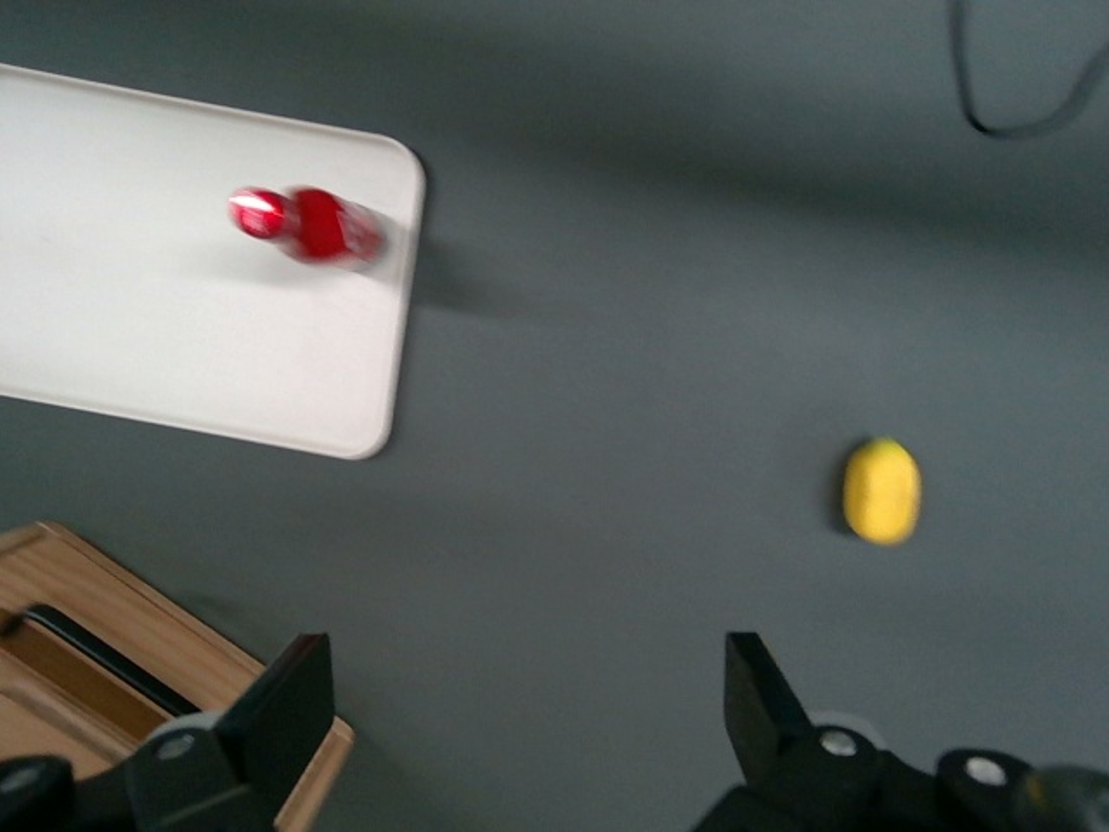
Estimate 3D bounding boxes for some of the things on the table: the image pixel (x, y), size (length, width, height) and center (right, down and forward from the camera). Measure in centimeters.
yellow lemon: [882, 484]; [8.5, 5.3, 4.7]; [26.9, 6.0, 55.6] cm

